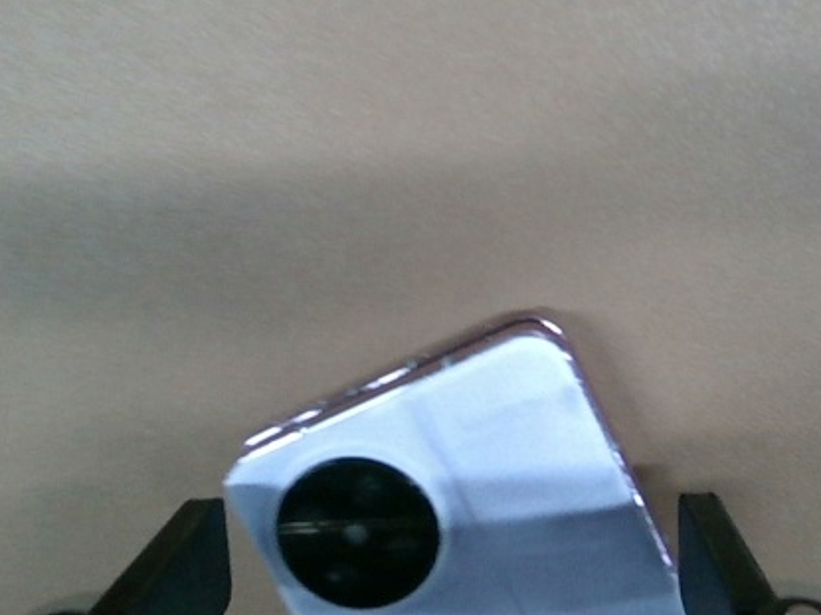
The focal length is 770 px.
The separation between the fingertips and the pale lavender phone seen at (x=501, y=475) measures 1.0 inches.
